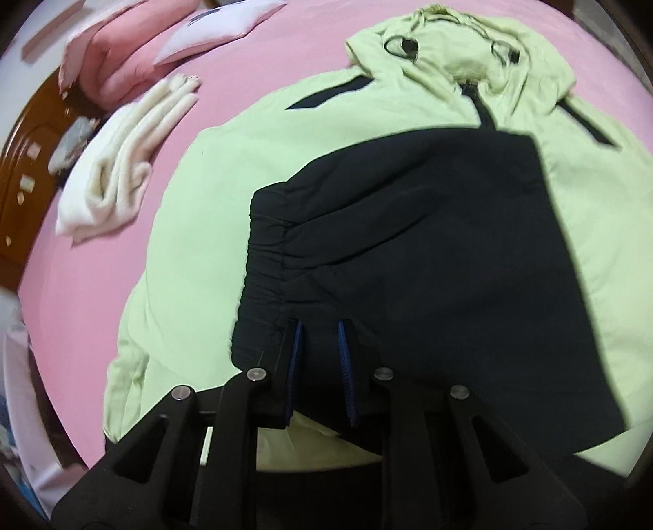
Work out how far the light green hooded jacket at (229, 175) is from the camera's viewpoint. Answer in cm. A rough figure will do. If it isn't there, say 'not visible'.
18 cm
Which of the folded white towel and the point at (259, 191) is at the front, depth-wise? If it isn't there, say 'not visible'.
The point at (259, 191)
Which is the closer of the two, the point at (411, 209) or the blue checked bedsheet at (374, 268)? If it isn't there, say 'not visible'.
not visible
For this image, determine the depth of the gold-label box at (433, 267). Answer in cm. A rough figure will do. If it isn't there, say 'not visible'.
not visible
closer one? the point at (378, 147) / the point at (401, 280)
The point at (401, 280)
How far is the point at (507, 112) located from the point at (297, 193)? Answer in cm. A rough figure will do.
21 cm
